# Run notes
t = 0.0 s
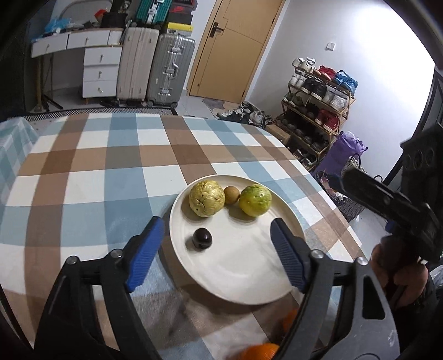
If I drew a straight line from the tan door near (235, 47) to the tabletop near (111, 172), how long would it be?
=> 2.88 m
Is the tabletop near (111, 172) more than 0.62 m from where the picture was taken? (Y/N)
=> N
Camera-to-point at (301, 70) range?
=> 1.57 m
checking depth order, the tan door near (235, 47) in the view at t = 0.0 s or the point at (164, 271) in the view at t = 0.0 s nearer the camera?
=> the point at (164, 271) in the view at t = 0.0 s
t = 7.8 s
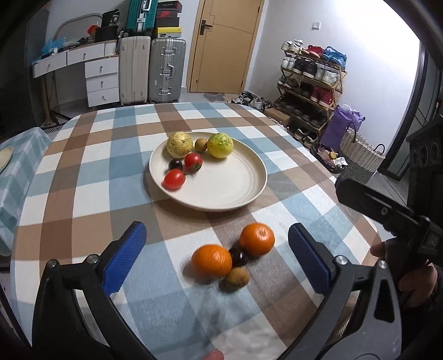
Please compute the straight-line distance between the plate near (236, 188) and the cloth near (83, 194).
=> 0.30 m
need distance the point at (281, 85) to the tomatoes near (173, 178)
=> 2.14 m
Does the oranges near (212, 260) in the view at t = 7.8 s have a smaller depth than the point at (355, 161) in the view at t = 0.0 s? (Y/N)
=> Y
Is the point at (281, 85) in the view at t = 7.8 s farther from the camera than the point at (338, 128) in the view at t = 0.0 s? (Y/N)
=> Y
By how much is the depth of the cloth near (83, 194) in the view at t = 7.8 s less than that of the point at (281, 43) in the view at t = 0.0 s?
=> 1.90 m
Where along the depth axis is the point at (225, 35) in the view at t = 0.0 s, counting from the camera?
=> 2.02 m
